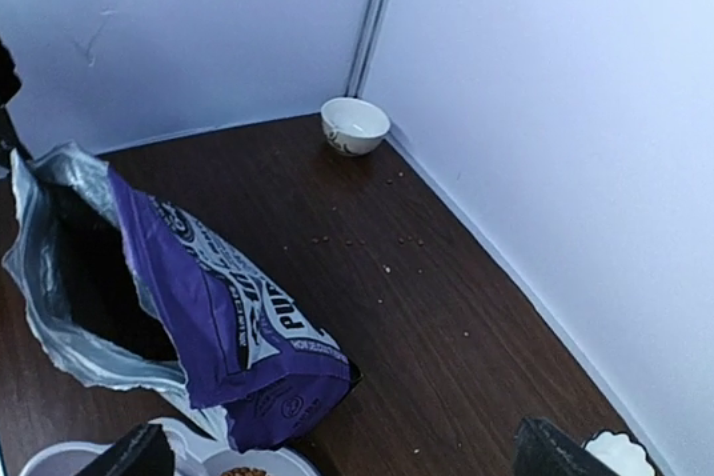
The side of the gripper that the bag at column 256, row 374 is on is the left.
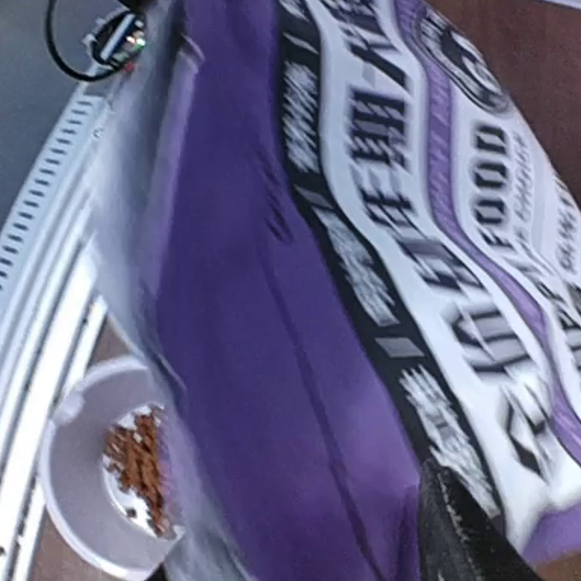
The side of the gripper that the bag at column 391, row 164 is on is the right.
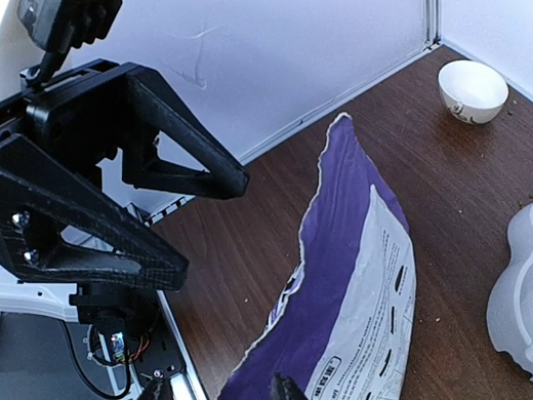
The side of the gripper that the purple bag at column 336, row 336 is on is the right.
